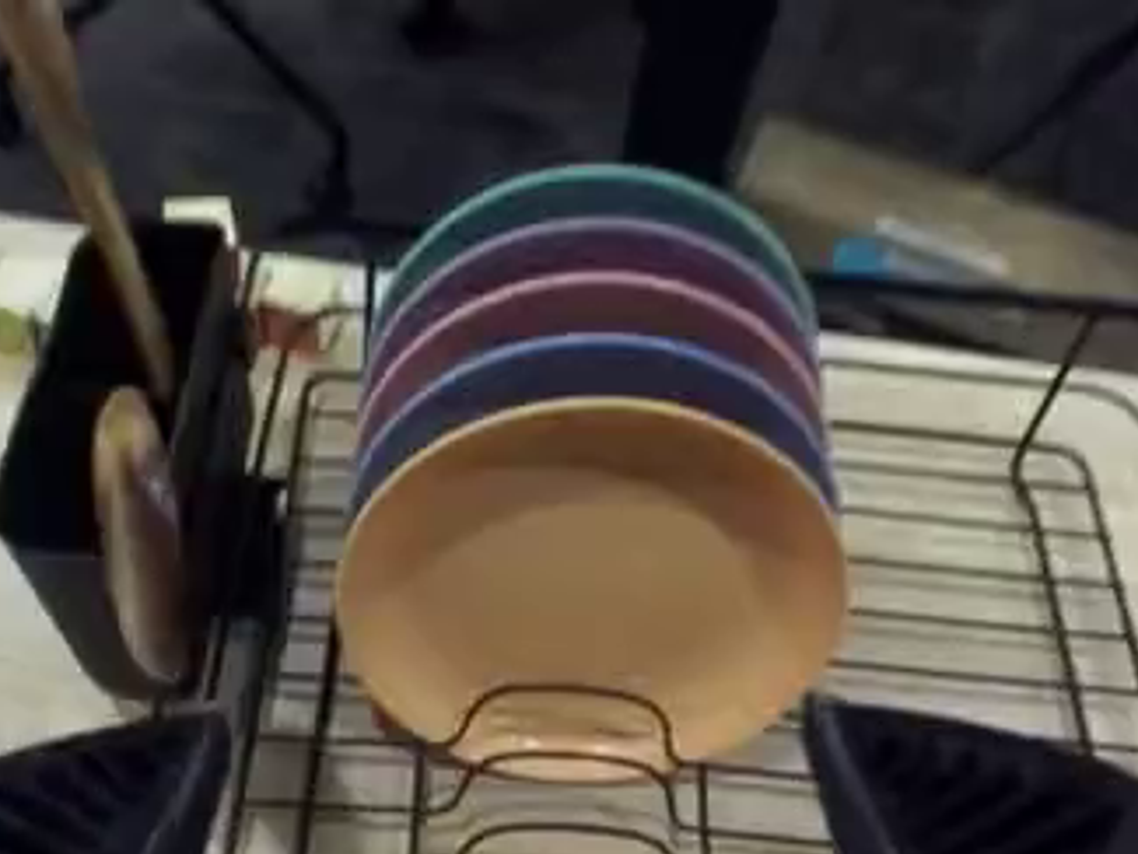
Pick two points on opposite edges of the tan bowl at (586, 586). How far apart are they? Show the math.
Real span ~ 17.4 cm
Edge pixels: (337, 589), (845, 589)
Span in pixels = 845 - 337 = 508 px
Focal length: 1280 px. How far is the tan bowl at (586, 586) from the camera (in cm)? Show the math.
Distance = focal length * real span / span in pixels = 1280 * 17.4 / 508 = 43.8 cm
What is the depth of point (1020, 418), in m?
0.647
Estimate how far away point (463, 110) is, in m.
2.133
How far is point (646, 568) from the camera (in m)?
0.451
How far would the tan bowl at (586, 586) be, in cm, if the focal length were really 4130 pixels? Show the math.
Distance = focal length * real span / span in pixels = 4130 * 17.4 / 508 = 141.5 cm
